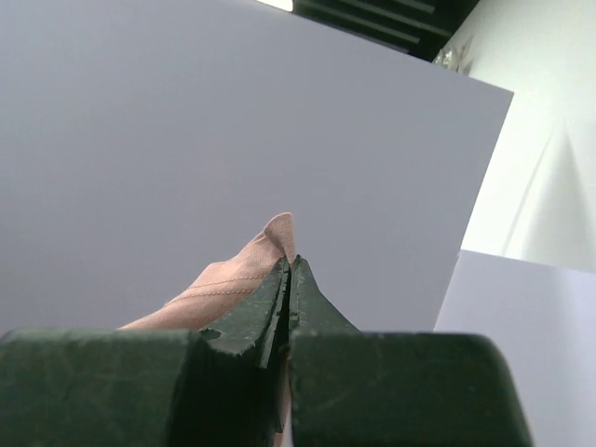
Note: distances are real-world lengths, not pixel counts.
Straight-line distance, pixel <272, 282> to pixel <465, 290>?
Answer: Approximately 0.649 m
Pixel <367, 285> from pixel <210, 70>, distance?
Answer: Approximately 0.496 m
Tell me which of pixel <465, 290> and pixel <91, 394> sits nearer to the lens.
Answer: Pixel <91, 394>
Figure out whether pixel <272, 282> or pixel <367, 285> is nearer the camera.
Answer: Pixel <272, 282>
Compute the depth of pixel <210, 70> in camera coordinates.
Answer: Approximately 0.668 m
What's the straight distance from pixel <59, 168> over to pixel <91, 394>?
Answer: Approximately 0.821 m
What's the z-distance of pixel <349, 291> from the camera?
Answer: Approximately 0.706 m
